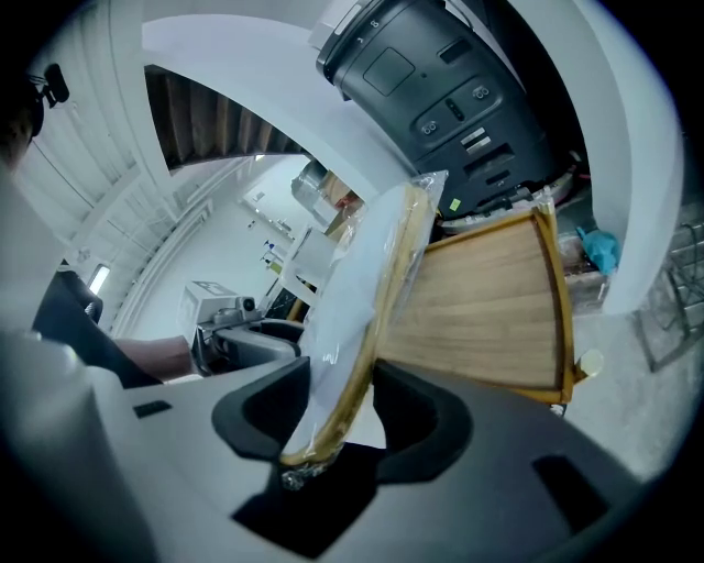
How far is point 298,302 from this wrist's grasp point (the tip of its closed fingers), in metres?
0.526

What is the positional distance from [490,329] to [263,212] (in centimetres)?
379.4

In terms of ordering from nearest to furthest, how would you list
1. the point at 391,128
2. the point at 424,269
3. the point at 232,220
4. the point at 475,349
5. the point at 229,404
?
the point at 229,404, the point at 475,349, the point at 424,269, the point at 391,128, the point at 232,220

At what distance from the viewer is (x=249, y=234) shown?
2.962 meters

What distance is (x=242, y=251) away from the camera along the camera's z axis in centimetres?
287.0

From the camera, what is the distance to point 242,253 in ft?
9.395

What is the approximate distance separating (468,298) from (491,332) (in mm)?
72

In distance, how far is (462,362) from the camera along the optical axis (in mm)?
199

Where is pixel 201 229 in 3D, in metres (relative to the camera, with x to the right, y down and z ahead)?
(-2.698, -0.979, 2.513)

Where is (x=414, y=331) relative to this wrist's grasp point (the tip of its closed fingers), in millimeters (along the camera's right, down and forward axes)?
(142, 45, 195)

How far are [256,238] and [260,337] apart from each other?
11.273 feet

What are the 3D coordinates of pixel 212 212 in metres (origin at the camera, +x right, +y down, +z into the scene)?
(-2.580, -1.339, 2.636)

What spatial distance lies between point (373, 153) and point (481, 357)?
90.7cm

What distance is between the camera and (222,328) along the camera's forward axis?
0.530 ft

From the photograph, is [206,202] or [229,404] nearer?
[229,404]

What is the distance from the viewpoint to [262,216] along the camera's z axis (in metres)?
3.127

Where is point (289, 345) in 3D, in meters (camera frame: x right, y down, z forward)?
(-0.048, 0.057, 0.138)

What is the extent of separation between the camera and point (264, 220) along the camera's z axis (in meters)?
3.133

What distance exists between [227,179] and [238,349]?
4.086 meters

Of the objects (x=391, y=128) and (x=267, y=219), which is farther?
(x=267, y=219)

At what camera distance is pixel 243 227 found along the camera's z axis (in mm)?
2920

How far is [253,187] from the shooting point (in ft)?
10.031

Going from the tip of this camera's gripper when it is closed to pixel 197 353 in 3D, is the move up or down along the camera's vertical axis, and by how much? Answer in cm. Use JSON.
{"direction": "down", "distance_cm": 3.2}

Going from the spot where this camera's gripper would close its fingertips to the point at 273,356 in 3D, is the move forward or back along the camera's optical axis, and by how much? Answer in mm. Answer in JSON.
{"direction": "forward", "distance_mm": 24}

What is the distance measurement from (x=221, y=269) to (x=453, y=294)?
11.188 ft

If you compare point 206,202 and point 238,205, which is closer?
point 206,202

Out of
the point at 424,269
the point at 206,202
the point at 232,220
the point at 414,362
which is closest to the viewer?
the point at 414,362
